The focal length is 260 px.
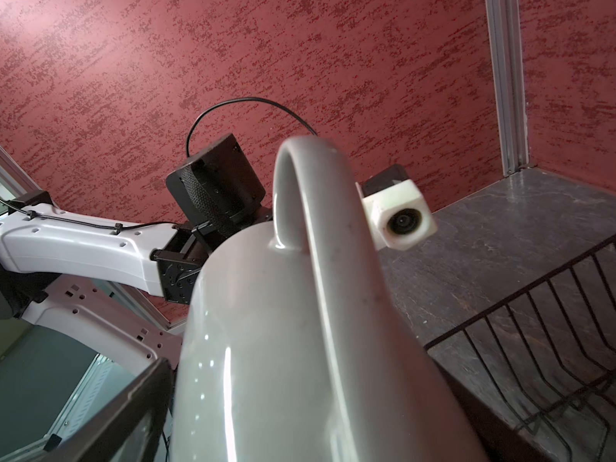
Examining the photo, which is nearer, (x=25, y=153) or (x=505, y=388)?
(x=505, y=388)

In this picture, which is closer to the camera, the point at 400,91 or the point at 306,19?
the point at 306,19

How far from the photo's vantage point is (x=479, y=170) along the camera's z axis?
678 millimetres

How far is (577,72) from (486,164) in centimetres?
22.8

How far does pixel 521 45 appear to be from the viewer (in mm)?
531

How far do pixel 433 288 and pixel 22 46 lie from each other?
859mm

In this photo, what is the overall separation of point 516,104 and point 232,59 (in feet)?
1.987

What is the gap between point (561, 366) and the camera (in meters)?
0.330

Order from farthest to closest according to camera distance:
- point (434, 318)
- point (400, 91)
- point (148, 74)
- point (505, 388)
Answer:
point (400, 91)
point (148, 74)
point (434, 318)
point (505, 388)

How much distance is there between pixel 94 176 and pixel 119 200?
6.7 centimetres

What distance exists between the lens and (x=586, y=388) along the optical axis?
300mm

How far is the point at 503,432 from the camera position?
0.213ft

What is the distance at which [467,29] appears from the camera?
1.747 feet

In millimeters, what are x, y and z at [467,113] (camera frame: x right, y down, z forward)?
(354, -248, 607)

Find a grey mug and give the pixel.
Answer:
[283,340]

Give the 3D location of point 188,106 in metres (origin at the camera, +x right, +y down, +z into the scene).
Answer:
(-0.249, -0.241, 0.514)

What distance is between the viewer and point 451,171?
0.668 meters

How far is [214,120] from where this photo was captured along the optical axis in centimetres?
53.3
